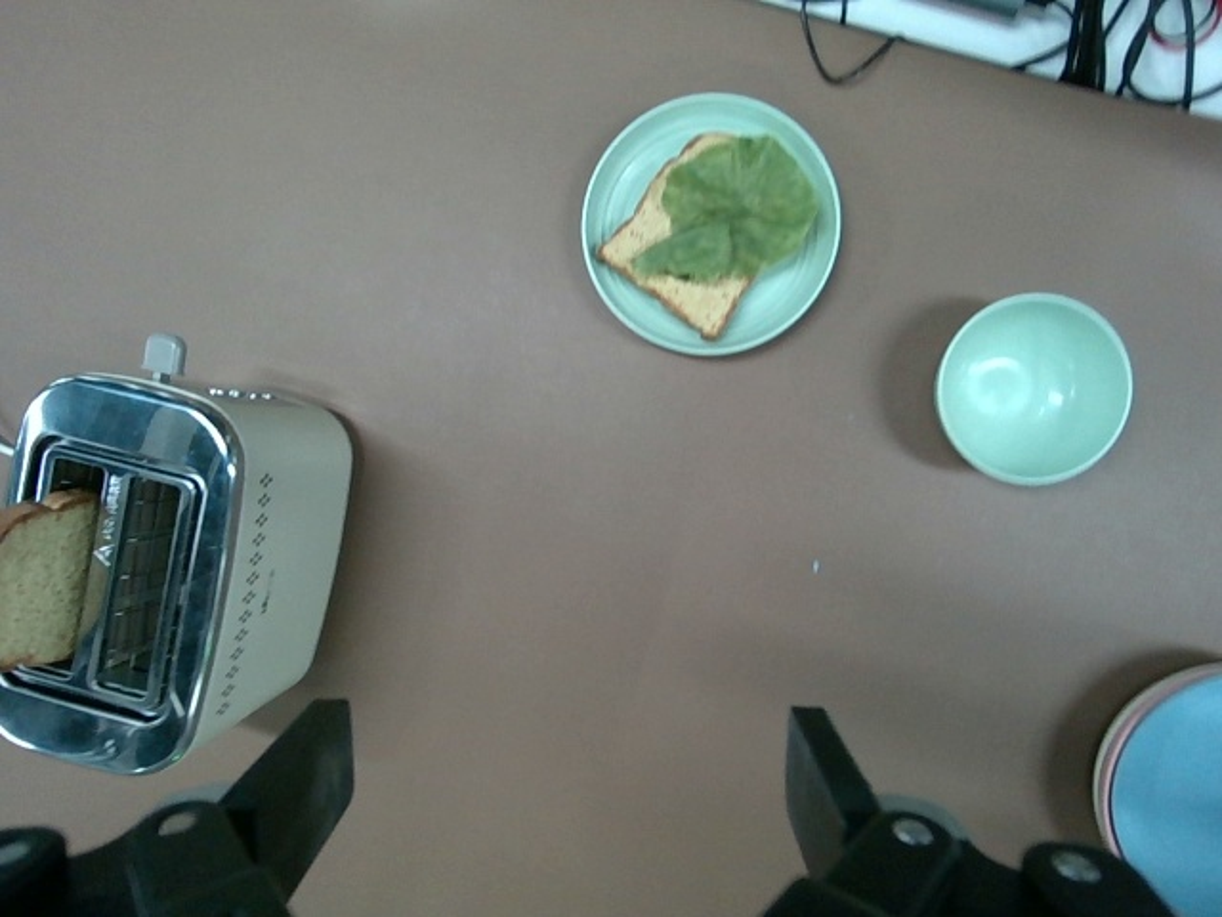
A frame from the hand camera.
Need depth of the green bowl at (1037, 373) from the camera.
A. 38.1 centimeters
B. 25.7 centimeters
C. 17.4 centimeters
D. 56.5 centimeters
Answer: D
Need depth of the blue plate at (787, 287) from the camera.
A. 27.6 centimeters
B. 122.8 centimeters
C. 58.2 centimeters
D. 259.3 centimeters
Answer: C
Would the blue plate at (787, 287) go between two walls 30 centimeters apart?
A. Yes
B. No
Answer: A
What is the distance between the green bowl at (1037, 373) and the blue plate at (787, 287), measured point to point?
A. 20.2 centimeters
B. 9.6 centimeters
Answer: A
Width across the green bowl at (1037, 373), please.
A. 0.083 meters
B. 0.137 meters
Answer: B
